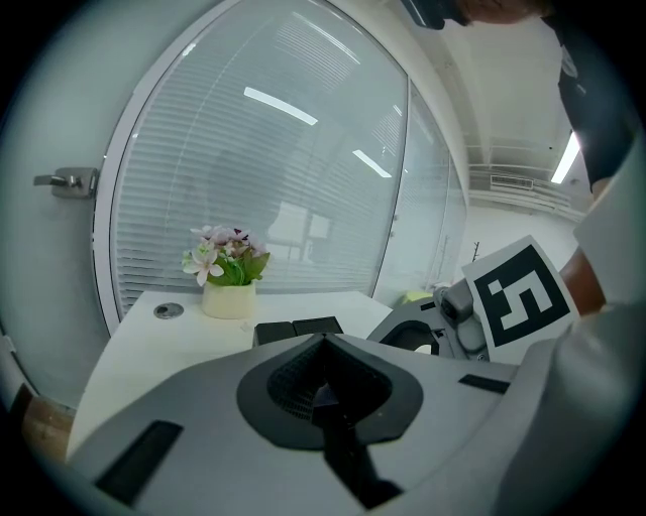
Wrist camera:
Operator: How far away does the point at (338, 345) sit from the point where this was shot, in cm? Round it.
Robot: 9 centimetres.
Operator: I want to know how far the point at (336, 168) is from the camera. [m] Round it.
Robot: 0.50 metres.
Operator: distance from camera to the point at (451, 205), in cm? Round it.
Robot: 147 centimetres.
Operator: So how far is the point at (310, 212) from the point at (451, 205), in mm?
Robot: 1918 millimetres.
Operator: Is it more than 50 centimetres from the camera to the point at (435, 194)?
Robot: Yes.
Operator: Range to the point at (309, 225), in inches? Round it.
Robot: 20 inches.
